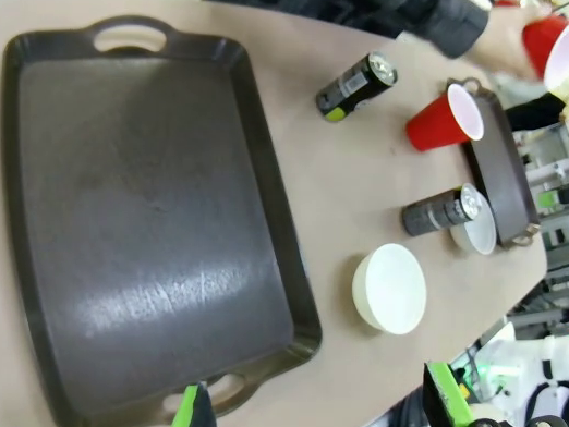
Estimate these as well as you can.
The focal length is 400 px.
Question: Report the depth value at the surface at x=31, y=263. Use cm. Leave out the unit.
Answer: 29.4

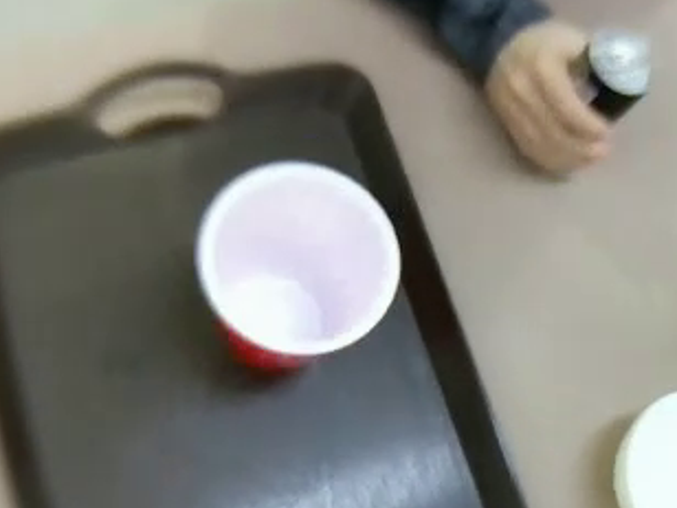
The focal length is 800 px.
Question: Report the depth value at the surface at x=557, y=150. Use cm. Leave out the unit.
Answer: 54.5

